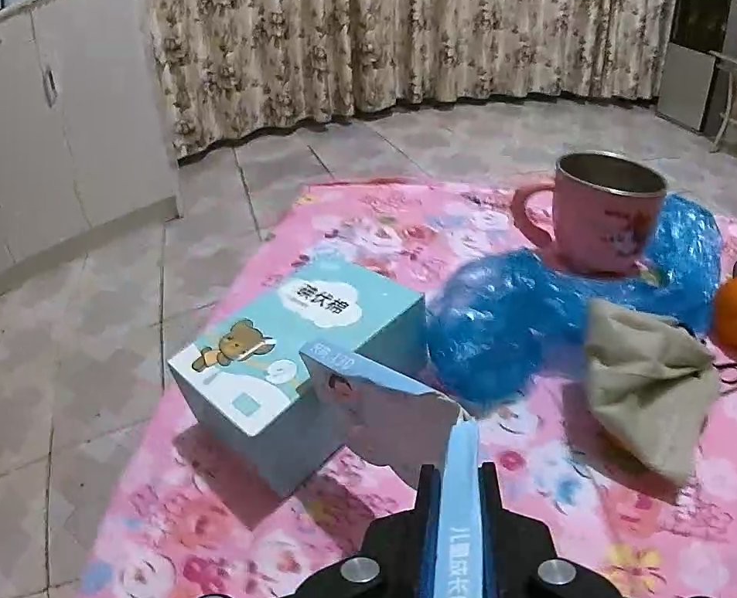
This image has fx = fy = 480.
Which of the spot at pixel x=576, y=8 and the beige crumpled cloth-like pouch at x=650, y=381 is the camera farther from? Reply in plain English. The spot at pixel x=576, y=8, it's more distant.
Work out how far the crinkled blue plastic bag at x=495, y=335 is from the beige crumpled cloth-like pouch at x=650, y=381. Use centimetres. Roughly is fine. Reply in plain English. That's roughly 8 cm.
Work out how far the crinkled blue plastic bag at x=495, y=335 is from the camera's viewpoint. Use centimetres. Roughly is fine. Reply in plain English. The depth is 22 cm.
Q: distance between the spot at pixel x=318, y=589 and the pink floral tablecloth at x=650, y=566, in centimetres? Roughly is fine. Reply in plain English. Looks like 16 cm.
